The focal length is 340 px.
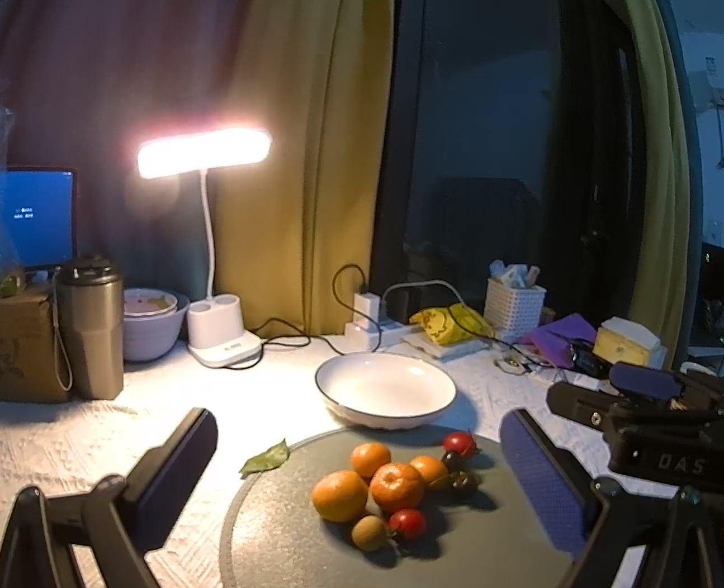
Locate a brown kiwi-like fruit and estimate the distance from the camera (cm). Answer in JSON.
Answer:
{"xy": [368, 532], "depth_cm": 20.0}

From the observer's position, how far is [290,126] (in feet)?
1.487

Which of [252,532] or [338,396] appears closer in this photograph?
[252,532]

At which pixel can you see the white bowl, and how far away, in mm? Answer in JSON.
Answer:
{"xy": [437, 389], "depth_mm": 434}

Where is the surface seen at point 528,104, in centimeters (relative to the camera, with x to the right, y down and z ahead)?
(49.3, -57.1, 82.1)

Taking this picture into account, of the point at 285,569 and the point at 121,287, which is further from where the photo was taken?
the point at 121,287

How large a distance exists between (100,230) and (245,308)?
29.3 cm

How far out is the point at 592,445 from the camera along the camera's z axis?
330 millimetres

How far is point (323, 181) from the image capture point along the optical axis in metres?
0.529

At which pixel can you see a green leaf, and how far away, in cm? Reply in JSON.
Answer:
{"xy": [265, 459], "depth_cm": 28.9}

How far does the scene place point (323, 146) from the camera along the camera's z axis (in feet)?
1.663

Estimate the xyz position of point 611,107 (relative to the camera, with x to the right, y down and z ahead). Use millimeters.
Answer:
(860, -664, 814)

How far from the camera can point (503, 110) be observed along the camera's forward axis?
77.4 centimetres

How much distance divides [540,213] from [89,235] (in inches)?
45.35

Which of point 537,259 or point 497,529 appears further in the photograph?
point 537,259

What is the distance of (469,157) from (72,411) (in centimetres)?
88.2

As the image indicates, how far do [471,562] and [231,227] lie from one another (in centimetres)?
52.4

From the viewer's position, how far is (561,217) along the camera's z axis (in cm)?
100.7

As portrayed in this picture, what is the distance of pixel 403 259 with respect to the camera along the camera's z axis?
2.332 ft

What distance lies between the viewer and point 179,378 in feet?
1.333
